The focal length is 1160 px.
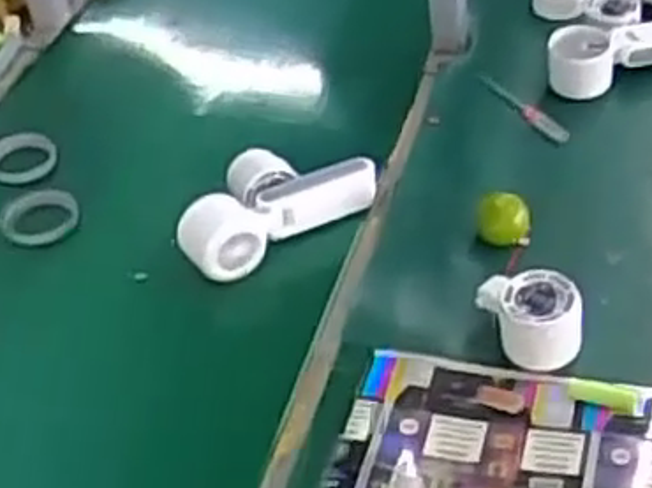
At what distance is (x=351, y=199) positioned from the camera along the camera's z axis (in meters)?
0.97

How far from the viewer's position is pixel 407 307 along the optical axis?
885 mm

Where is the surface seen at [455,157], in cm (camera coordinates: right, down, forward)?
(11.1, -7.4, 98.5)

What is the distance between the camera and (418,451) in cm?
77.8

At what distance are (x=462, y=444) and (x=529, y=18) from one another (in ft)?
1.64

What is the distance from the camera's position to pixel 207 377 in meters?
1.05

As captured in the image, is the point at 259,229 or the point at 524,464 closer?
the point at 524,464

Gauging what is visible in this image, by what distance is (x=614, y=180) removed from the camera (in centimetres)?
94.7

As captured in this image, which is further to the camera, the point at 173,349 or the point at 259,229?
the point at 173,349

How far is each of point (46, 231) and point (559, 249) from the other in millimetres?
433

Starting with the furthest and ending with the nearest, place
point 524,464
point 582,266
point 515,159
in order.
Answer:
point 515,159, point 582,266, point 524,464

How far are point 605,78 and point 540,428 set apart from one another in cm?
37.6

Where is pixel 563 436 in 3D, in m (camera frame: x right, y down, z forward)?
(0.160, 0.130, 0.773)

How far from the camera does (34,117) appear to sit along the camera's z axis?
1100 mm

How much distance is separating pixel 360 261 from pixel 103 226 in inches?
10.05

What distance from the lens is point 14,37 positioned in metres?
1.22

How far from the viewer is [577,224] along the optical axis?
0.91 m

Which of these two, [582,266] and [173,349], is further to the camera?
[173,349]

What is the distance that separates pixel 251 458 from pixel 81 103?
0.38 m

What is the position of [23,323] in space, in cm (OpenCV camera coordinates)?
(-25.5, 6.7, 102.7)

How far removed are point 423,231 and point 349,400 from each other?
0.572ft

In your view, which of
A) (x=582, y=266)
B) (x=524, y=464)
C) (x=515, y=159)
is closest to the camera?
(x=524, y=464)

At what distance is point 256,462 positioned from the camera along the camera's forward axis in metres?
1.07
